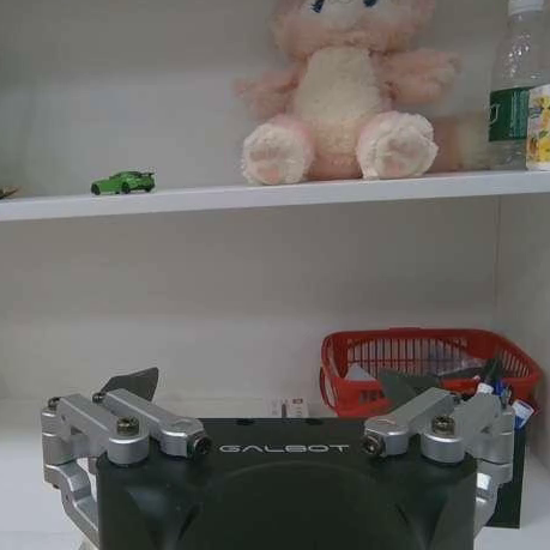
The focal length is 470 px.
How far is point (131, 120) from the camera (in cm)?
69.5
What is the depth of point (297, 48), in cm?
56.6
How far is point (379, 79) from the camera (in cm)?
53.4
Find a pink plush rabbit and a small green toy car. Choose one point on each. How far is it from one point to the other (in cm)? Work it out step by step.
Pink plush rabbit: pixel (345, 28), depth ~ 52.8 cm
Small green toy car: pixel (127, 181), depth ~ 52.8 cm
Difference across the image ~ 30.0 cm
Depth difference = 52.8 - 52.8 = 0.0 cm
Total distance = sqrt(difference across the image**2 + depth difference**2) = sqrt(30.0**2 + 0.0**2) = 30.0 cm
